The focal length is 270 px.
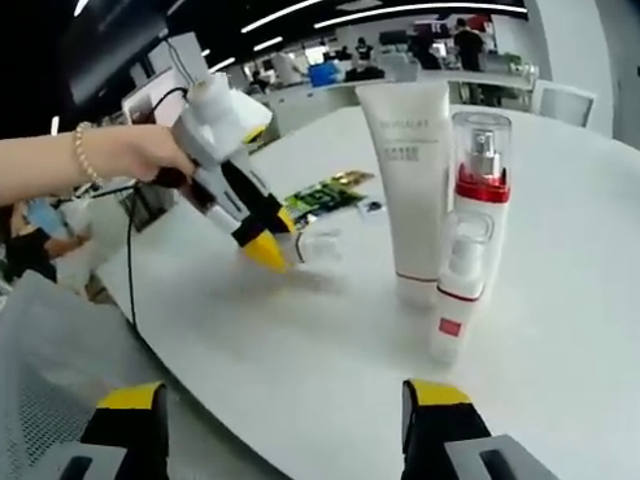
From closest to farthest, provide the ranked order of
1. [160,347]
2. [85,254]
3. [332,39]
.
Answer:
[160,347]
[85,254]
[332,39]

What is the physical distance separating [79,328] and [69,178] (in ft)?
0.619

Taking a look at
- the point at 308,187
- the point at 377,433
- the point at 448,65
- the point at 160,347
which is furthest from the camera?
the point at 448,65

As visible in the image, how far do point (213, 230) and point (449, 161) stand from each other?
0.417 m

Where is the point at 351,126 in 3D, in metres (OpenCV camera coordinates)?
(0.109, -0.372, 0.848)

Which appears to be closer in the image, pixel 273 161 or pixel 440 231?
pixel 440 231

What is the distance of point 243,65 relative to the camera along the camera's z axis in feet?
15.140

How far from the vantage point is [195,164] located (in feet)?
0.778

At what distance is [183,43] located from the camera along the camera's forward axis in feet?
10.950

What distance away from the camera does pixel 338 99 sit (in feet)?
8.380

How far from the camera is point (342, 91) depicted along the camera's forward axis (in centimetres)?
253.7

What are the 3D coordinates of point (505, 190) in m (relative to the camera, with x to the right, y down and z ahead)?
(0.116, -0.033, 0.141)

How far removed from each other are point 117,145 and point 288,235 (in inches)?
8.11

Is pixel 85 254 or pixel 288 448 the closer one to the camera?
pixel 288 448

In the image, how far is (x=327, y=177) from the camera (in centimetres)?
53.8

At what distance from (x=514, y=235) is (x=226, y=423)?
14.72 inches

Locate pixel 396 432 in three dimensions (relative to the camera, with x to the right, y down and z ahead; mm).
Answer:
(59, 132, 154)

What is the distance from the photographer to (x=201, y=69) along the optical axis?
12.191ft

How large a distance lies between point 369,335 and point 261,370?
10.1 centimetres

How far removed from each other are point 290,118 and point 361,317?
2999 mm

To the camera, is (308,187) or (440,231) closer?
(440,231)

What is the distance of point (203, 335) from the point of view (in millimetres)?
272

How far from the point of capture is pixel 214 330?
274 mm
